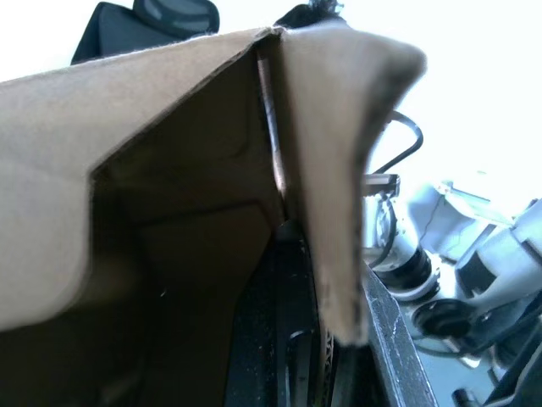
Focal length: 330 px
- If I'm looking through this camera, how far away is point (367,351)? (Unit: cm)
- 6.3 cm
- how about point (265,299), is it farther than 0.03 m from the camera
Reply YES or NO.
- YES
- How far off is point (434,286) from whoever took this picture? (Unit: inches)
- 12.9 in
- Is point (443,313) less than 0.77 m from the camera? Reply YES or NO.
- YES
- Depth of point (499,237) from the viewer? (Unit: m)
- 0.325 m
